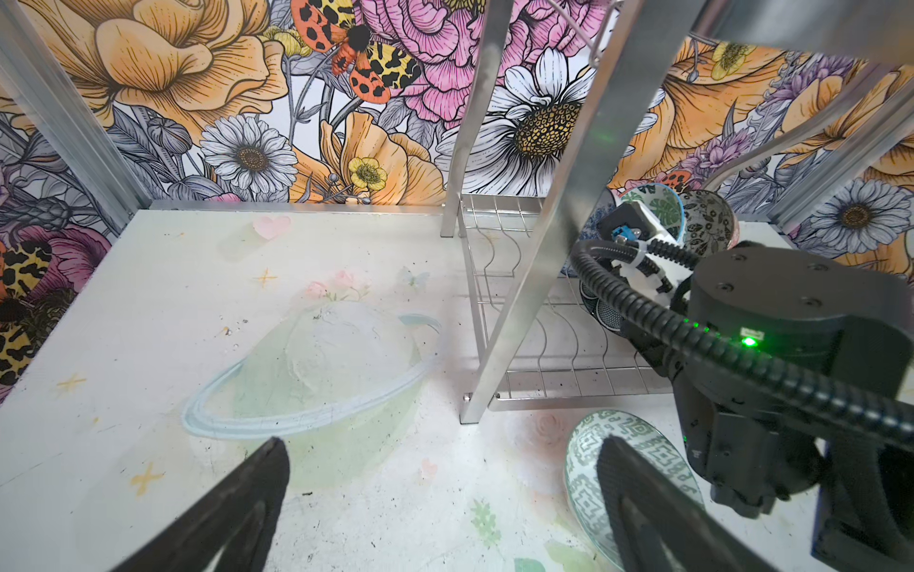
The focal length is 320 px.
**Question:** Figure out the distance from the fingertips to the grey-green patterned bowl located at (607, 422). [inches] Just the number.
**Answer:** 11.2

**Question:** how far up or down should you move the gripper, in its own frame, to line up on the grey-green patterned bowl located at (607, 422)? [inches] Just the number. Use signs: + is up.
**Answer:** -6.8

